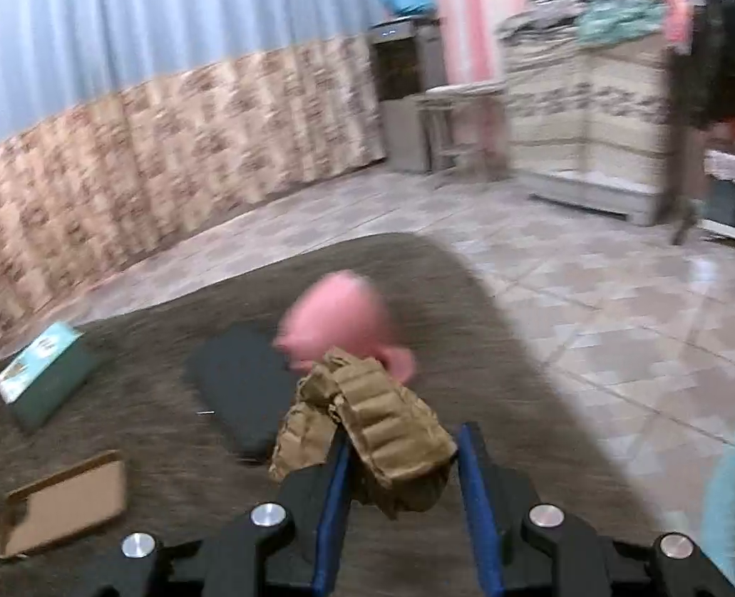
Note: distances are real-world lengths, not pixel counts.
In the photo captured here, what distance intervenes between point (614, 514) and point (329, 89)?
9.428 ft

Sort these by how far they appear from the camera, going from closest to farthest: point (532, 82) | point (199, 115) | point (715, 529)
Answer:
point (715, 529) < point (532, 82) < point (199, 115)

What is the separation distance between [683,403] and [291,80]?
2.609 meters

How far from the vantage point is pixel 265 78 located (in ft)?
7.794

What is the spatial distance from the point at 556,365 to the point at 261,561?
42.65 inches

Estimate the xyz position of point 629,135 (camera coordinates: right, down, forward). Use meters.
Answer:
(1.055, -0.688, 1.487)

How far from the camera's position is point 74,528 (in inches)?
9.37

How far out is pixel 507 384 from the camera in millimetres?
298

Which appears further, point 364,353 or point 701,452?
point 701,452

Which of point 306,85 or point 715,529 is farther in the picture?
point 306,85

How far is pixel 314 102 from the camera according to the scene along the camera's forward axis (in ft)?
8.597

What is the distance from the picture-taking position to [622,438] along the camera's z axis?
2.559 ft

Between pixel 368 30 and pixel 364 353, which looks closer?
pixel 364 353

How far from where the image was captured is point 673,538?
0.056 metres

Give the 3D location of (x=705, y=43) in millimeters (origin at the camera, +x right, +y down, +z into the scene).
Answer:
(1156, -934, 1005)

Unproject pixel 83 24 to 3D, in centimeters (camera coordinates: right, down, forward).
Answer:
(-149.6, -141.6, 157.9)

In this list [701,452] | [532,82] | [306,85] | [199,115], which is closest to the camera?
[701,452]

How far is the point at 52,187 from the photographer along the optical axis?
70.93 inches

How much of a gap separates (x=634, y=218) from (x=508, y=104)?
2.609 feet

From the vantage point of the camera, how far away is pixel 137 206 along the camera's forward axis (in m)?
2.165

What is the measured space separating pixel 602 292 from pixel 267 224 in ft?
5.716

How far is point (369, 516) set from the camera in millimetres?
232

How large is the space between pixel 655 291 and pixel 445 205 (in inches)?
45.91
